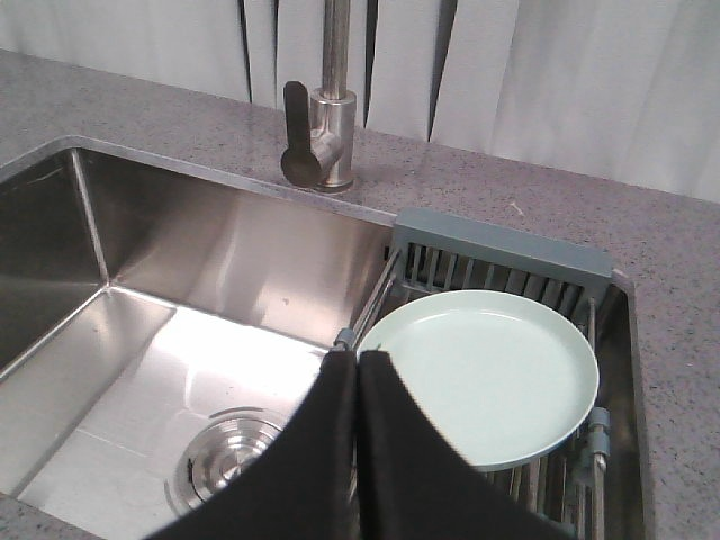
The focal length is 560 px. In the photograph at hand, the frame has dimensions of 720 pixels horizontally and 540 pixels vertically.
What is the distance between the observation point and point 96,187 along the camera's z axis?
2.112ft

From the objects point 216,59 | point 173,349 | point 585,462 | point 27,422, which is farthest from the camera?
point 216,59

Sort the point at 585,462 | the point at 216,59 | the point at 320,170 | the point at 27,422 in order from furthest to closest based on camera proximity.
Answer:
the point at 216,59
the point at 27,422
the point at 320,170
the point at 585,462

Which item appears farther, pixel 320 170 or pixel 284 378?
pixel 284 378

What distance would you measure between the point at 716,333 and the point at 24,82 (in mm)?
825

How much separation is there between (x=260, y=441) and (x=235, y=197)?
253 millimetres

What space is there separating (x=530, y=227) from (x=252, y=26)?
0.408 m

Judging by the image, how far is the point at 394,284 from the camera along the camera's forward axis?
0.545 m

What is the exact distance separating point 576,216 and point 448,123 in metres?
0.188

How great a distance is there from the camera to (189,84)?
2.473 ft

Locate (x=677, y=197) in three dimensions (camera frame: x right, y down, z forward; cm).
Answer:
(34.2, -6.0, 60.0)

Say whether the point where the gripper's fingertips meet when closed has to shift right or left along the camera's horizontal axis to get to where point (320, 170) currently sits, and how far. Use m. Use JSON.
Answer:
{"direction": "left", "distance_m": 0.035}

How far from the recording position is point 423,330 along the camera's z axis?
49.7 centimetres

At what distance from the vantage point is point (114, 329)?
2.191 ft

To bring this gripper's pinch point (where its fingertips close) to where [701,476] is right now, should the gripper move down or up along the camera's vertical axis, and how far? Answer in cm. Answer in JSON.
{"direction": "down", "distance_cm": 10.0}

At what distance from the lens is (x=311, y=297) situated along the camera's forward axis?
62.6 centimetres

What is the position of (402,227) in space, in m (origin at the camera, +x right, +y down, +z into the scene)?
(0.041, -0.024, 0.525)

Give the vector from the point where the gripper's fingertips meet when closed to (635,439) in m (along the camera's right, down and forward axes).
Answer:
(0.175, 0.088, 0.236)

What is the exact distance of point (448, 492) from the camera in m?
0.068

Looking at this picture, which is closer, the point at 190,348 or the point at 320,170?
the point at 320,170

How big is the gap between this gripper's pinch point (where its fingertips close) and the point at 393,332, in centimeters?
37.8

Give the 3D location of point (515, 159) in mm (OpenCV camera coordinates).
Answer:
(184, -110, 651)

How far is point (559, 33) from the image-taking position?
1.857 ft

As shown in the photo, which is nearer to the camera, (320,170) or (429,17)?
(320,170)

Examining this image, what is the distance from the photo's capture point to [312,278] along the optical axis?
0.610 meters

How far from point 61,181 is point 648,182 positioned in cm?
64.8

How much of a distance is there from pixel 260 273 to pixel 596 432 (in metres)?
0.391
